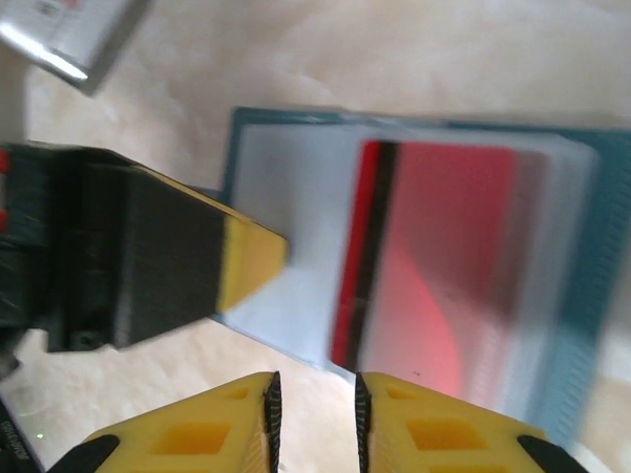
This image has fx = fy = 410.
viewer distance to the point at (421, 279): 13.5 centimetres.
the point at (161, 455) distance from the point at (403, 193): 10.6 centimetres.
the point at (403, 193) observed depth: 14.0 centimetres.
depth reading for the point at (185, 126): 22.3 centimetres.
